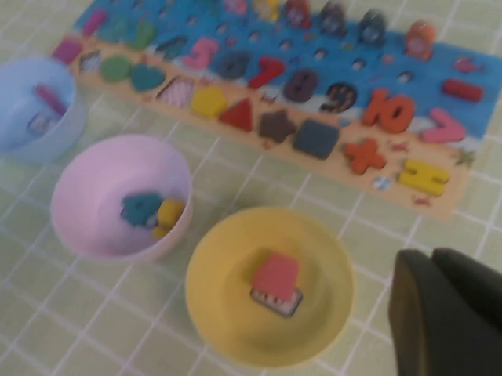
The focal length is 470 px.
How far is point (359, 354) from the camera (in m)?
0.346
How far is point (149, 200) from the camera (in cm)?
42.2
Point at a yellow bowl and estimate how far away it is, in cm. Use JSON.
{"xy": [228, 267], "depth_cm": 38.6}
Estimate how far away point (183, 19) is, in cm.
54.3
